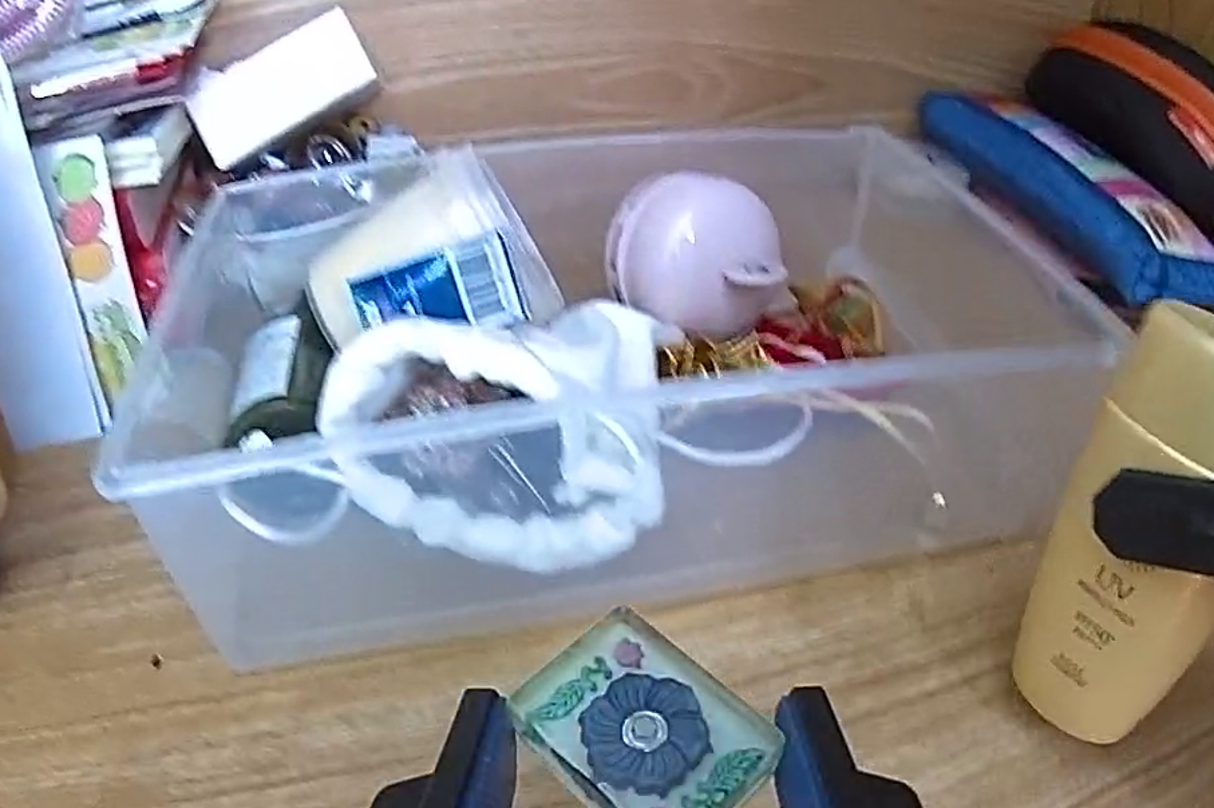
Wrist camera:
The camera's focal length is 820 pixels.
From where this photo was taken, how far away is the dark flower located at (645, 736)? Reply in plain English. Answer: Approximately 11.8 cm.
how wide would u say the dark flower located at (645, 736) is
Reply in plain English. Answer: Close to 1.9 cm.
